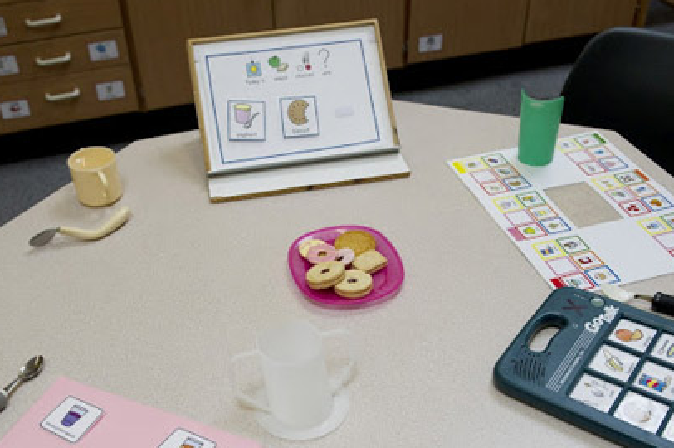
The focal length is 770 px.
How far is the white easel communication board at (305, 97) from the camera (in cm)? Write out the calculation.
Edges: (196, 108), (388, 82)
True size across the view ≈ 34.6 cm
Apparent size = √((388 − 196)² + (108 − 82)²) = 194 px
Depth = focal length × true size ÷ apparent size = 770 × 34.6 ÷ 194 = 137.3 cm
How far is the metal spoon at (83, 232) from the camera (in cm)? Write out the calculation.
Edges: (29, 245), (130, 217)
True size across the view ≈ 16.9 cm
Apparent size = √((130 − 29)² + (245 − 217)²) = 105 px
Depth = focal length × true size ÷ apparent size = 770 × 16.9 ÷ 105 = 123.9 cm
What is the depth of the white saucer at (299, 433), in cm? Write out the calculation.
Edges: (260, 426), (349, 403)
True size across the view ≈ 11.2 cm
Apparent size = √((349 − 260)² + (426 − 403)²) = 92 px
Depth = focal length × true size ÷ apparent size = 770 × 11.2 ÷ 92 = 93.7 cm
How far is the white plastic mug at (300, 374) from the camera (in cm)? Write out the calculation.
Edges: (231, 370), (354, 370)
True size across the view ≈ 14.8 cm
Apparent size = 354 − 231 = 123 px
Depth = focal length × true size ÷ apparent size = 770 × 14.8 ÷ 123 = 92.7 cm
